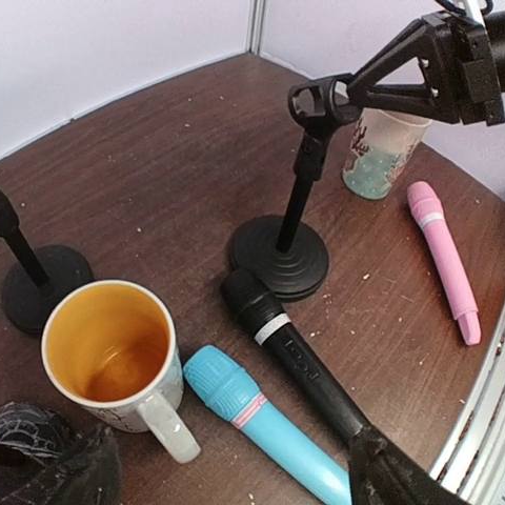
Would the pink microphone at pixel (445, 258) have to shift to the right or to the left to be centred horizontally in the shot?
1. left
2. right
=> 1
Please identify whether the orange-lined mug at pixel (108, 352) or the blue microphone at pixel (254, 416) is farther from the gripper's fingertips.
1. the blue microphone
2. the orange-lined mug
=> 2
Going by the picture alone, is the blue microphone at pixel (254, 416) up or down from the pink microphone at pixel (445, 258)? Pick one.
1. up
2. down
=> 2
When the blue microphone at pixel (254, 416) is moved over to the pink microphone at pixel (445, 258), does it end up farther from the camera or closer to it?
1. farther
2. closer
=> 1
